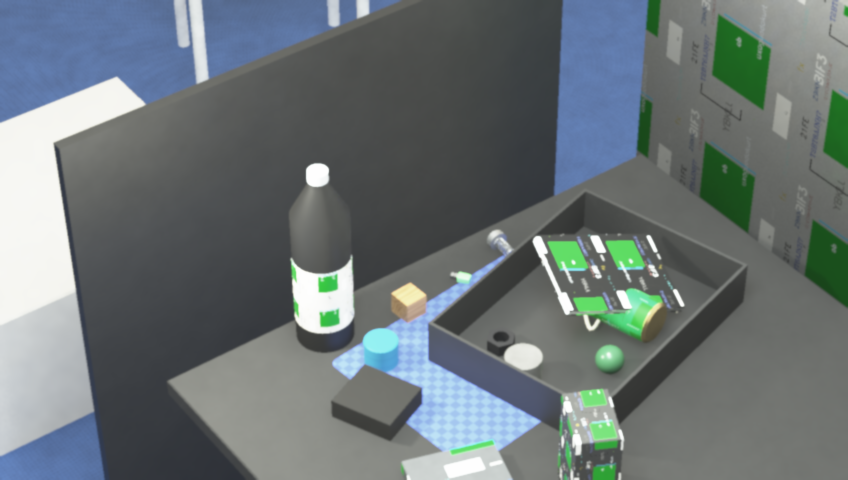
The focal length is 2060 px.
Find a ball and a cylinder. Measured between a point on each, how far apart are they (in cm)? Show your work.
Ball: at (609, 359), depth: about 300.3 cm
Cylinder: at (381, 349), depth: about 301.7 cm
Offset across the image: about 33.3 cm
Depth offset = 301.7 - 300.3 = 1.4 cm
Distance = sqrt(offset across the image^2 + depth offset^2) = sqrt(33.3^2 + 1.4^2) = 33.3 cm
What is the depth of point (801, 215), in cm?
314.6
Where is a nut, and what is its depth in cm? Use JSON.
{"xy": [498, 337], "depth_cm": 308.1}
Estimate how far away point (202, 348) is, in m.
3.407
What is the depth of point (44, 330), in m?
3.915
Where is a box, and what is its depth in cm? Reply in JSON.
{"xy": [589, 437], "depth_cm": 271.6}
